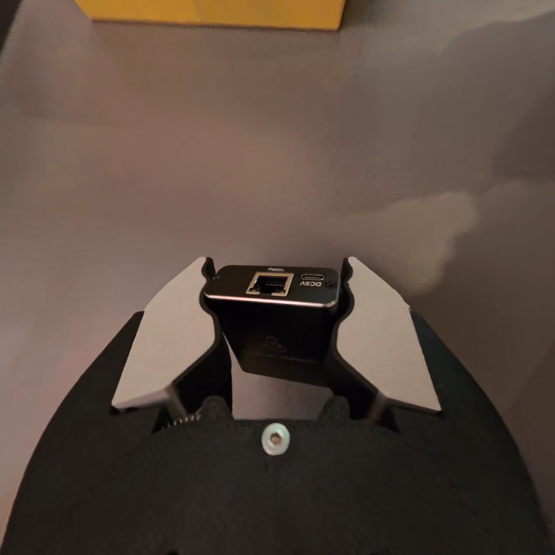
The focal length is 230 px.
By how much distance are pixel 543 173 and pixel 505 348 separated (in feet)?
0.44

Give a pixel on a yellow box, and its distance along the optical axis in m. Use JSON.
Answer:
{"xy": [216, 12], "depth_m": 0.216}

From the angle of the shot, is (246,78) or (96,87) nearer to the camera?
(246,78)

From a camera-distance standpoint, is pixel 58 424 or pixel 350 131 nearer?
pixel 58 424

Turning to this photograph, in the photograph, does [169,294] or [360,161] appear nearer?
[169,294]

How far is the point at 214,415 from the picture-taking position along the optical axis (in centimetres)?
5.6

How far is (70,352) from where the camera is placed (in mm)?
205

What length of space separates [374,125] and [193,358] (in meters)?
0.22

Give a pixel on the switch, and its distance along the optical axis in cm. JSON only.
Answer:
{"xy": [270, 330], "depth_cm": 9.4}

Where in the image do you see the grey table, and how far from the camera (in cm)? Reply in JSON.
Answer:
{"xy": [240, 150], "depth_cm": 20.8}

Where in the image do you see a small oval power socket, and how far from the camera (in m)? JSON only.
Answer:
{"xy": [313, 276], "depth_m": 0.092}

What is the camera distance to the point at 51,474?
47mm

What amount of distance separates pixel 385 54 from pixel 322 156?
0.347 ft

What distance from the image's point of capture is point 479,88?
0.19m

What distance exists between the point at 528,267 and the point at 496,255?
0.071 feet

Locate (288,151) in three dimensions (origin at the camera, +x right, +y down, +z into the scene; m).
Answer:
(0.010, -0.110, 0.202)

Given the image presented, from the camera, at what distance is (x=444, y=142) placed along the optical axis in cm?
18.6

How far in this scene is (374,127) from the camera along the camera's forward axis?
0.20m

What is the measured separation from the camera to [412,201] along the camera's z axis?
0.601 feet

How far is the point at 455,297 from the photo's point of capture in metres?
0.17

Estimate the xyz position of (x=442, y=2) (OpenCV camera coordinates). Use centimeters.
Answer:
(14.2, -23.7, 20.1)
